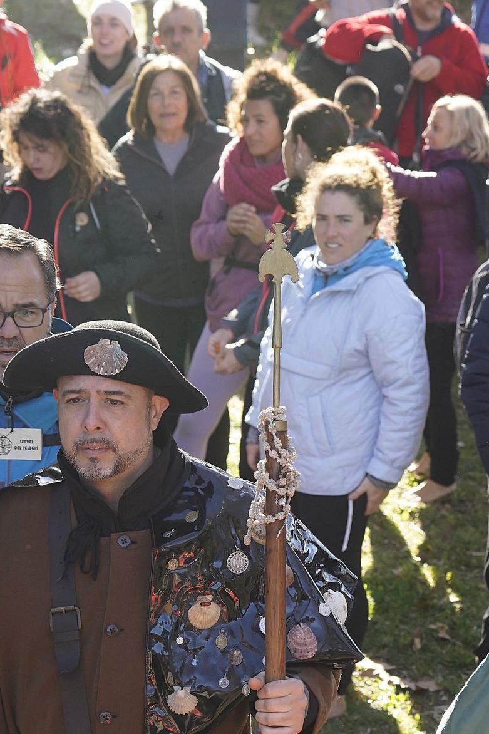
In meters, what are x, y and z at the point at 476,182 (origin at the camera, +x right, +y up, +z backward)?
(1.20, 0.95, -7.31)

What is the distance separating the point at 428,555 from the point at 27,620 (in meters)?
4.60

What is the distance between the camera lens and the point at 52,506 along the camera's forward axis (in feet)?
10.6

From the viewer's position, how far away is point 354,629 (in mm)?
6026

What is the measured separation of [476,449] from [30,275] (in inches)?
201

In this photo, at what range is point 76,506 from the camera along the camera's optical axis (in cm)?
320

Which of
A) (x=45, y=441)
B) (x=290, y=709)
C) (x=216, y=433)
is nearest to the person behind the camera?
(x=290, y=709)

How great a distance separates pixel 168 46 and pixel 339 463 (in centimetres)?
379

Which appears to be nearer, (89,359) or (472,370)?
(89,359)

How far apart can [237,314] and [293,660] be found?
3.40 metres

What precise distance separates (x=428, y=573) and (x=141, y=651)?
4382 millimetres

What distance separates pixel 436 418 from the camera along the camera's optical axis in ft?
25.5

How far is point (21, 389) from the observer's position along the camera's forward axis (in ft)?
10.9

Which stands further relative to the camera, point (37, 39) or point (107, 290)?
point (37, 39)

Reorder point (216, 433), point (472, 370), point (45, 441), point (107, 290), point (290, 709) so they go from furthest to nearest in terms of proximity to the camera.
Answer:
point (216, 433), point (107, 290), point (472, 370), point (45, 441), point (290, 709)

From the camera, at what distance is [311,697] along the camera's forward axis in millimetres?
3174

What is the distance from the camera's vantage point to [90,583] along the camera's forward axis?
3.10 m

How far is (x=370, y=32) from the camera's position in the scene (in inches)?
353

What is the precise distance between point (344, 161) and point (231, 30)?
20.6 feet

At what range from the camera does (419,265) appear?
24.2 feet

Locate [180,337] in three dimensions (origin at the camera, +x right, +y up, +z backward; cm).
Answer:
(-34, 16, -755)

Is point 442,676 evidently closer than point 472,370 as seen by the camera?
No

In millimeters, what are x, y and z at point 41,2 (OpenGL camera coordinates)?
(-2336, 4183, -16442)
